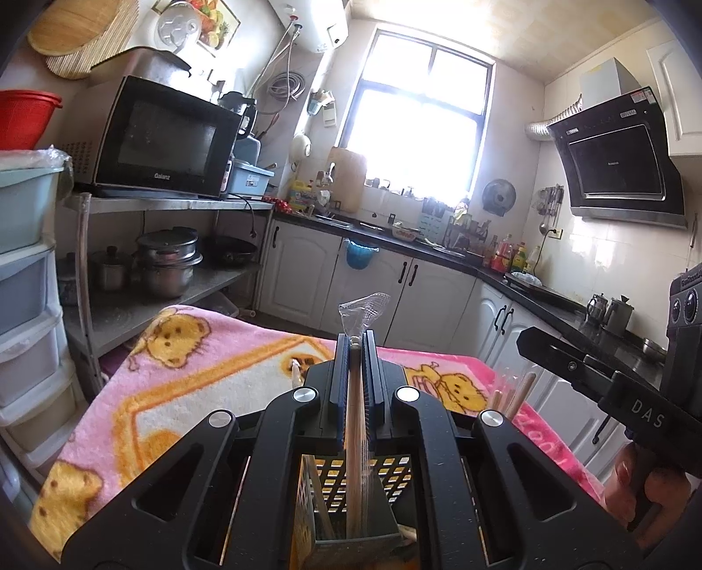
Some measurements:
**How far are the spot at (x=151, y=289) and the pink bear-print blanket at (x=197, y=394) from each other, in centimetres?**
Roughly 62.6 cm

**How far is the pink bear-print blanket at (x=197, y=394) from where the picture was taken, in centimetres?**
Roughly 31.5 cm

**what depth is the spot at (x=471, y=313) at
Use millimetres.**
Roughly 1437 mm

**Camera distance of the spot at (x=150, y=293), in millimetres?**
Roughly 735 mm

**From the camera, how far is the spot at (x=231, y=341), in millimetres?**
Roughly 472 mm

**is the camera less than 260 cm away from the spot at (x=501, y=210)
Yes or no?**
Yes

